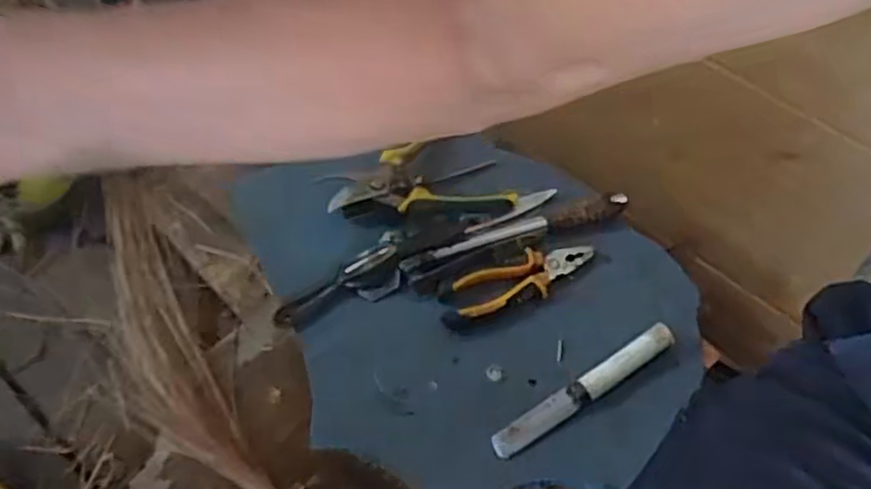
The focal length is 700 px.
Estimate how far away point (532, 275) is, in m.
0.652
